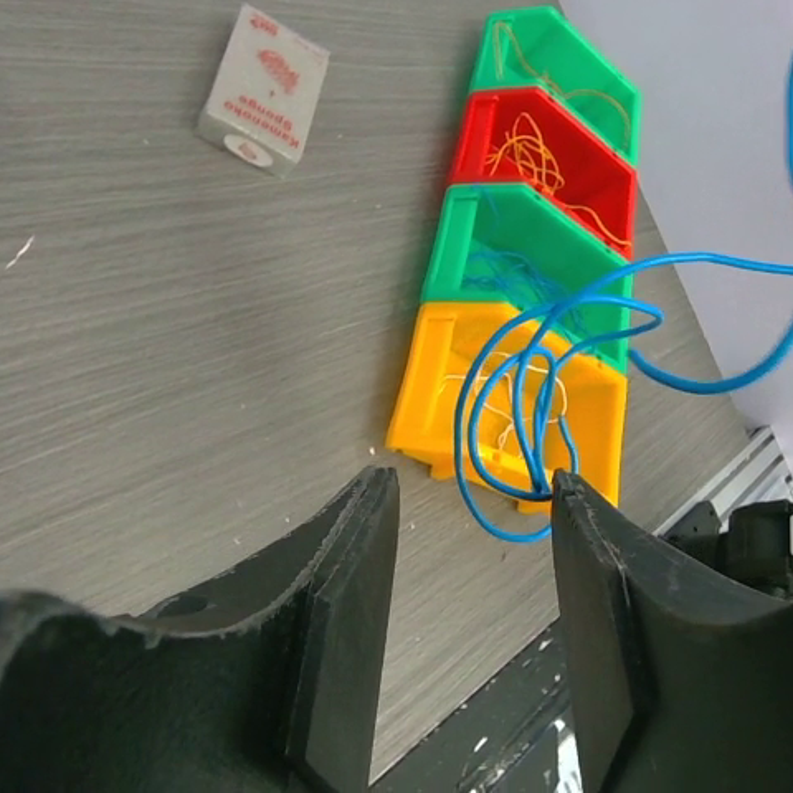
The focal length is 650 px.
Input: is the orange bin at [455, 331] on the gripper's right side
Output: no
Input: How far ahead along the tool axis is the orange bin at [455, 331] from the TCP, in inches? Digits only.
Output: 11
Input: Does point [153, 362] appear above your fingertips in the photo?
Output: yes
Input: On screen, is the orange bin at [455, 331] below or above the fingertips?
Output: above
